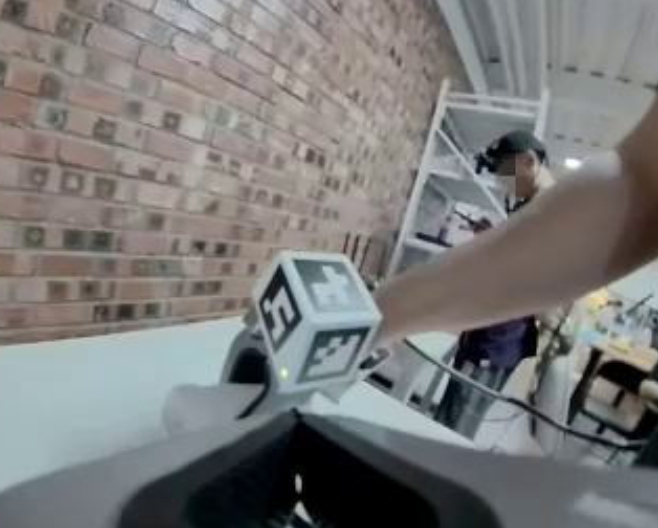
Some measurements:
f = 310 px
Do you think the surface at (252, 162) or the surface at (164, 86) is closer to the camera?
Between the surface at (164, 86) and the surface at (252, 162), the nearer to the camera turns out to be the surface at (164, 86).

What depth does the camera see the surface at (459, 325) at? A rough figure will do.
From the lens, the surface at (459, 325) is about 11 inches away.

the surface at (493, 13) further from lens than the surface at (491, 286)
yep

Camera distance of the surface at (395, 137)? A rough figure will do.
The picture puts the surface at (395, 137) at a depth of 59 inches.

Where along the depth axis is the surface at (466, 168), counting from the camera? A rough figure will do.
The estimated depth of the surface at (466, 168) from the camera is 68 inches.

